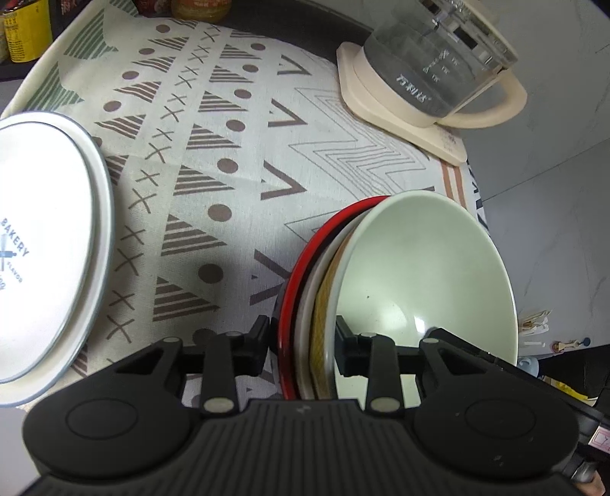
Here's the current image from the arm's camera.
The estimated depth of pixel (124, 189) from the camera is 18 centimeters.
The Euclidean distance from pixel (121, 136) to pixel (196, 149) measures 7 centimeters.
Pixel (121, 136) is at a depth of 18 centimeters.
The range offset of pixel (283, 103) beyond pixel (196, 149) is 5 centimeters.
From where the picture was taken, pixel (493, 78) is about 23 centimeters away.
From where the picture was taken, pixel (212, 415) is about 6 centimeters away.
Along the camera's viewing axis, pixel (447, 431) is 5 centimeters out.
